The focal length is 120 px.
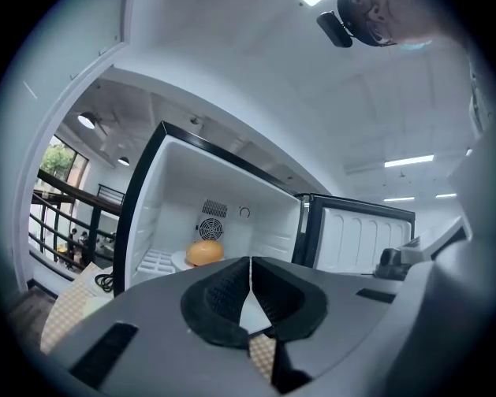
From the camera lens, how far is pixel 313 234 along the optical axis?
29.3cm

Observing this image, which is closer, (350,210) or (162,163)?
(162,163)

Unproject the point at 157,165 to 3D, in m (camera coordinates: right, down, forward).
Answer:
(-0.145, -0.054, 0.161)

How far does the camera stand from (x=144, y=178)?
0.147 meters

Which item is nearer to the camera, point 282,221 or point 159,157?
point 159,157

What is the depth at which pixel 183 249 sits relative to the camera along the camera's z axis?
13.53 inches

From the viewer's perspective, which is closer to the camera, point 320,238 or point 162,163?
point 162,163

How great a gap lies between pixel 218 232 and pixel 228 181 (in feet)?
0.672

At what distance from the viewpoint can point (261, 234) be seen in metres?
0.439

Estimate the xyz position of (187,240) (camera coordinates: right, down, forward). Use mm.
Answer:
(-198, 135, 353)

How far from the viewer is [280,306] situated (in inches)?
2.61

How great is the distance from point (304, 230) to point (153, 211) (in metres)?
0.389

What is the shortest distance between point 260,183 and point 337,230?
0.807ft

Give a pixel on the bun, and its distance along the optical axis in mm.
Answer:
[203, 252], 240 mm

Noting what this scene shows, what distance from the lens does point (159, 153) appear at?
0.525 ft

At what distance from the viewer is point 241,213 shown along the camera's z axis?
468 millimetres

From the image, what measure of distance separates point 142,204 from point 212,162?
14.4 centimetres

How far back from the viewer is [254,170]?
0.258 meters
